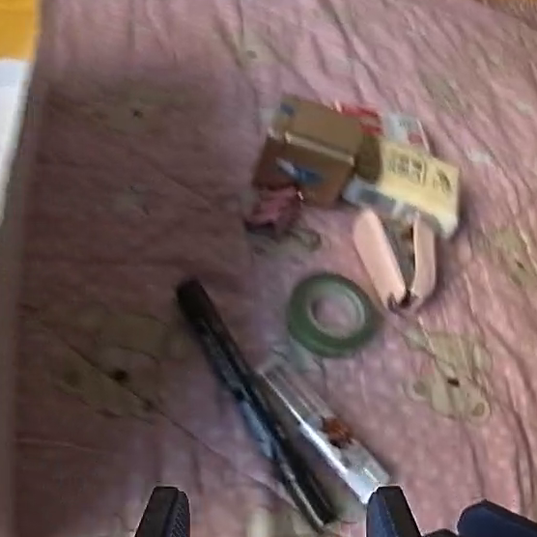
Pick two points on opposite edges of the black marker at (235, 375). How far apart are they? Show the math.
True span ≈ 13.5 cm
Endpoints: (180, 284), (326, 526)
Apparent span = √((326 - 180)² + (526 - 284)²) = 283 px
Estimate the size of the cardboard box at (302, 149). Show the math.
True span ≈ 5.2 cm
Endpoints: (267, 138), (355, 167)
Apparent span = √((355 - 267)² + (167 - 138)²) = 93 px
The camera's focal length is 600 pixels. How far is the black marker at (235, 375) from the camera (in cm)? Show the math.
Distance from the camera = focal length · true span / apparent span = 600 · 13.5 / 283 = 28.6 cm
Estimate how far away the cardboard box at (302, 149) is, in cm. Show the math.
Distance from the camera = focal length · true span / apparent span = 600 · 5.2 / 93 = 33.5 cm
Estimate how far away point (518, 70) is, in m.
0.55
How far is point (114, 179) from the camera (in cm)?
32.5
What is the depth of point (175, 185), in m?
0.34
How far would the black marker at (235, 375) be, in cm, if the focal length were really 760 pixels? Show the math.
Distance from the camera = focal length · true span / apparent span = 760 · 13.5 / 283 = 36.3 cm
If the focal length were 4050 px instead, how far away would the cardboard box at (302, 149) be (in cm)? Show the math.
Distance from the camera = focal length · true span / apparent span = 4050 · 5.2 / 93 = 226.5 cm
